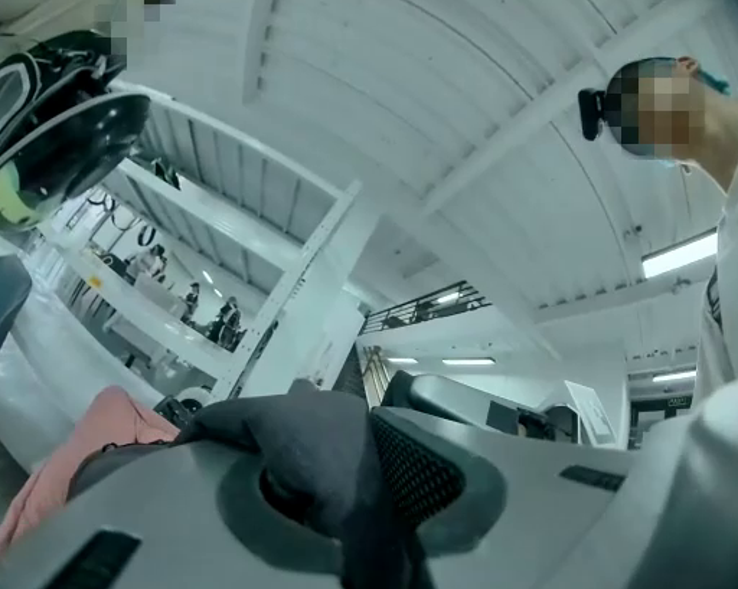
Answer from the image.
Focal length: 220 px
Which object has the greater depth, point 190,147 or point 451,185? Tell me briefly. Farther: point 451,185
Which object has the greater depth, point 343,275 or point 313,140? Tell me briefly. Farther: point 313,140
How far is point 451,185 located from point 313,140? Tell me briefly. It comes to 1.28 m.
what depth is point 523,190 at
Tell me briefly. About 1.50 m from the camera.
